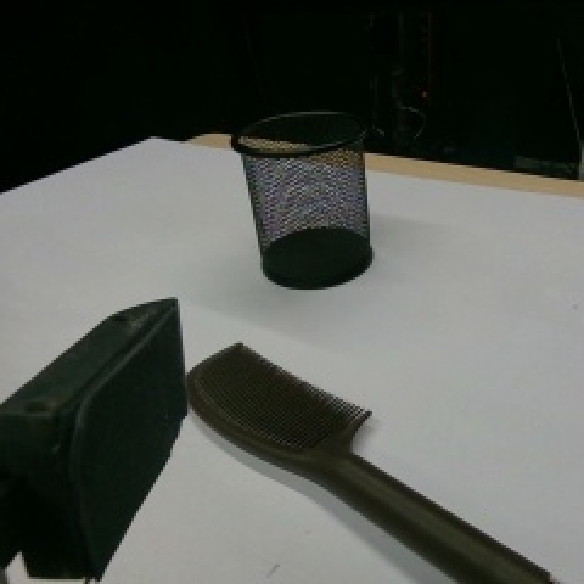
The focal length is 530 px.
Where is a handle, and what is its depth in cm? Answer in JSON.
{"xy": [434, 531], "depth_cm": 18.8}
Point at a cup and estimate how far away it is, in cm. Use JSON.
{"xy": [312, 173], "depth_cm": 32.1}
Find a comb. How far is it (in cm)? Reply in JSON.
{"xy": [278, 417], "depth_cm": 25.8}
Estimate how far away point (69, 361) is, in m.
0.073
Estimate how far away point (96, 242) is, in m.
0.453
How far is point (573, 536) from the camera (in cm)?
20.5
